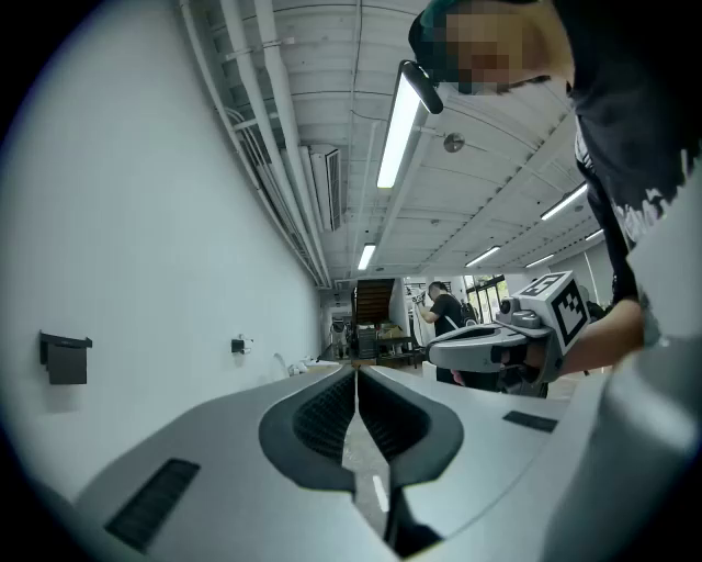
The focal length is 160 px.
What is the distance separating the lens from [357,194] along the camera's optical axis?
2.17 meters

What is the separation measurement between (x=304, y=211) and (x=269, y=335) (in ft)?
5.03

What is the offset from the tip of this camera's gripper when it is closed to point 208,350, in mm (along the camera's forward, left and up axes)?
(686, 912, -378)

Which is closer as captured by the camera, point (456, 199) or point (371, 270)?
point (456, 199)

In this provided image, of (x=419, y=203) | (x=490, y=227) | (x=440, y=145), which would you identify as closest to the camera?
(x=440, y=145)

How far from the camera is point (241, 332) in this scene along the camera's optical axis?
120.3 cm

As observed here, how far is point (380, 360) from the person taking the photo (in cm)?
403.0

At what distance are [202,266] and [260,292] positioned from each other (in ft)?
2.71

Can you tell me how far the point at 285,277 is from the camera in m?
2.46

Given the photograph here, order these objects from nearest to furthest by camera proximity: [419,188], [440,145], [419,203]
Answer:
[440,145] < [419,188] < [419,203]

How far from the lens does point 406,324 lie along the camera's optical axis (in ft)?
14.09

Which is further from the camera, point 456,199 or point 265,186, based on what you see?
point 456,199

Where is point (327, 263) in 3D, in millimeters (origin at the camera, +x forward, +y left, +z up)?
(4329, 695, 471)

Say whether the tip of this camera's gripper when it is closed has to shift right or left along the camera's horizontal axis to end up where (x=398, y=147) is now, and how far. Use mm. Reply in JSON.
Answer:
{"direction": "right", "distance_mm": 395}

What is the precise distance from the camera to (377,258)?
395.6 centimetres

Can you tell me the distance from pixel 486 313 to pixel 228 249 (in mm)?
6318

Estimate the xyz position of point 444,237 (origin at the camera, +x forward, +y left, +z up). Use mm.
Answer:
(3223, -1942, 944)

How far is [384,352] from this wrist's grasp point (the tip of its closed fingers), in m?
4.54

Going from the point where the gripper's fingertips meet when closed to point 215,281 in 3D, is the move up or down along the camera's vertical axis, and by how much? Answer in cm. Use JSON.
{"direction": "up", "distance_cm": 5.5}

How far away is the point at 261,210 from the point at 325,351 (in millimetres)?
3924

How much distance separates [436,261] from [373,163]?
10.502ft

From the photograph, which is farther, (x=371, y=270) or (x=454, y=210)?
(x=371, y=270)

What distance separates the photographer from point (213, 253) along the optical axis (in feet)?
3.03

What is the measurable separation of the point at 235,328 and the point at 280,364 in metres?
0.58

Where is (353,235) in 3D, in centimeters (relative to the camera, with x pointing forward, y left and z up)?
(315.4, 0.0, 90.2)

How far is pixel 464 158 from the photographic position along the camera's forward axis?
1.48 meters

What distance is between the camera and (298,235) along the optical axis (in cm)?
254.0
